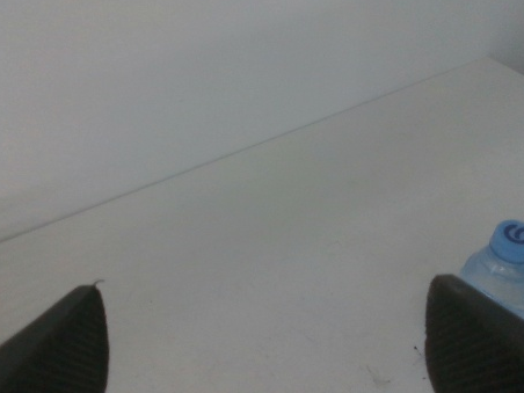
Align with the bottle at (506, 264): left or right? Confirmed: right.
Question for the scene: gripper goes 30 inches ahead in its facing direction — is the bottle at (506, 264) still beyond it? no
